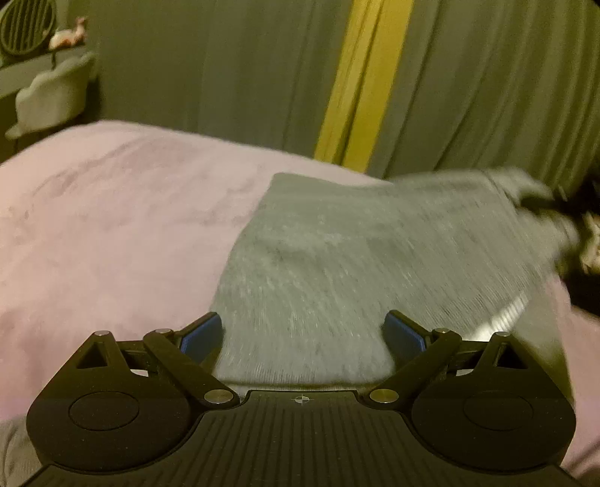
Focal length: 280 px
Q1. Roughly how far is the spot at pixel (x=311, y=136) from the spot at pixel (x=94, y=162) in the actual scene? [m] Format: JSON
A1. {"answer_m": 0.950}

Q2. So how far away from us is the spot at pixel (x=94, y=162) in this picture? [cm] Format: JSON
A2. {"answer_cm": 35.3}

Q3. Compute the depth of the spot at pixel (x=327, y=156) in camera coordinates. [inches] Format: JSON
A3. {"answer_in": 46.7}

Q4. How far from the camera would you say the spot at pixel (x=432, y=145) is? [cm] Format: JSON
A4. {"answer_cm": 109.6}

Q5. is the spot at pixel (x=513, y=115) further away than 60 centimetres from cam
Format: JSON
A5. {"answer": true}

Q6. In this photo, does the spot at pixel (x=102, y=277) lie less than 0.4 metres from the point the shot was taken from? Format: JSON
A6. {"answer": true}

